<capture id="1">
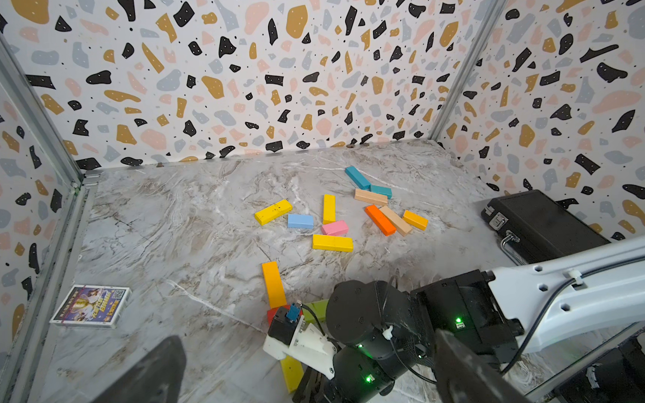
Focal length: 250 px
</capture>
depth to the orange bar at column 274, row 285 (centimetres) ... 46.8
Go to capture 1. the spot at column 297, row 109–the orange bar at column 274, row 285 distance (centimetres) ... 49.6
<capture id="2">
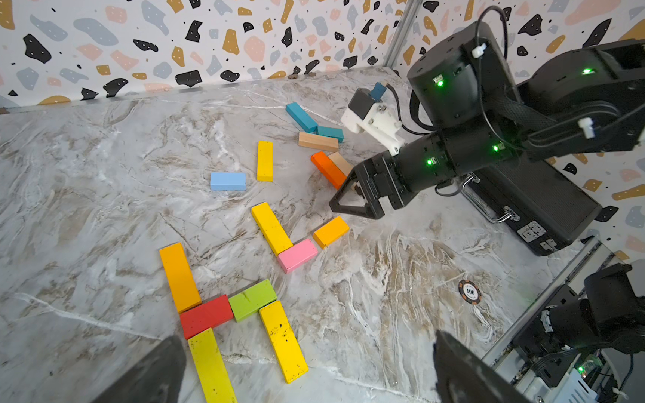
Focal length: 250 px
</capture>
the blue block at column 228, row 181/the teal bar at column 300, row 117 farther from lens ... teal bar
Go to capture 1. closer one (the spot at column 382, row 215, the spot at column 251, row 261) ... spot at column 251, row 261
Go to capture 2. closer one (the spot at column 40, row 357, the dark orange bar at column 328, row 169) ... spot at column 40, row 357
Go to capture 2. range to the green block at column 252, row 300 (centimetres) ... 33.6
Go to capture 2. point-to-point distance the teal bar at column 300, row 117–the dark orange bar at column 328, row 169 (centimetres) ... 15.2
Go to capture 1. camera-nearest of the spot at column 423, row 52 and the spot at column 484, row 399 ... spot at column 484, row 399
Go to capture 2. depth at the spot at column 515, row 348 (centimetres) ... 41.2
